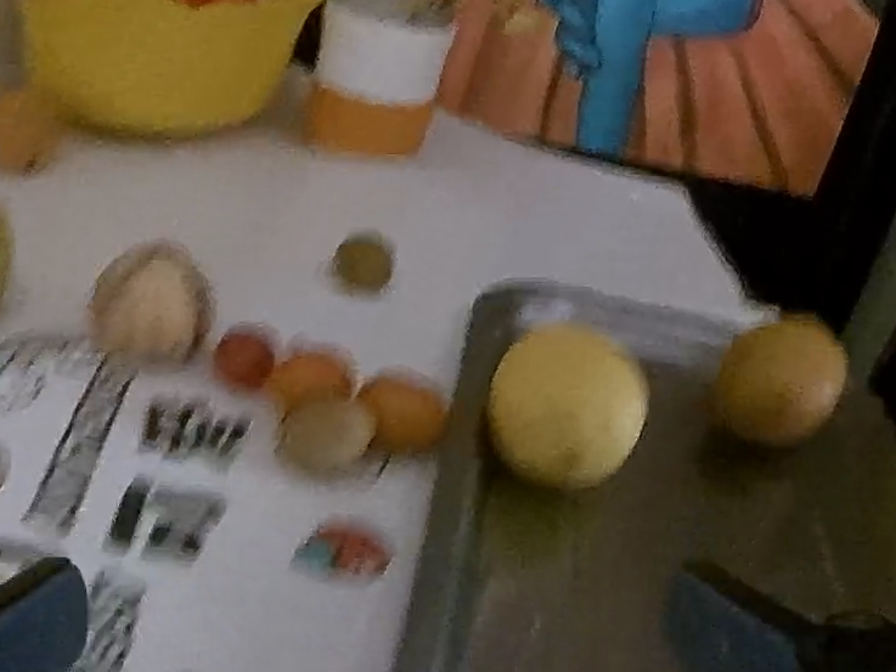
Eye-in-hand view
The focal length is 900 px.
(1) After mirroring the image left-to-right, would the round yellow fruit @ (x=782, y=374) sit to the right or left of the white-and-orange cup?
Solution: left
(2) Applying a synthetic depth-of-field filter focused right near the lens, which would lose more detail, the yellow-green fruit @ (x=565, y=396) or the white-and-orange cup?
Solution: the white-and-orange cup
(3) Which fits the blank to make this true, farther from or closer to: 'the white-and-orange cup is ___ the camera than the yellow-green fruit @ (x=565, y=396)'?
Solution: farther from
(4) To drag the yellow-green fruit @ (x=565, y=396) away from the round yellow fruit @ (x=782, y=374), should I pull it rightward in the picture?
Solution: no
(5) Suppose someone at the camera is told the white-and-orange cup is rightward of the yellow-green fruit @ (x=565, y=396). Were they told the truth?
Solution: no
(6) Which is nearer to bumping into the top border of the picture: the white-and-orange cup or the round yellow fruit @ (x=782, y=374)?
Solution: the white-and-orange cup
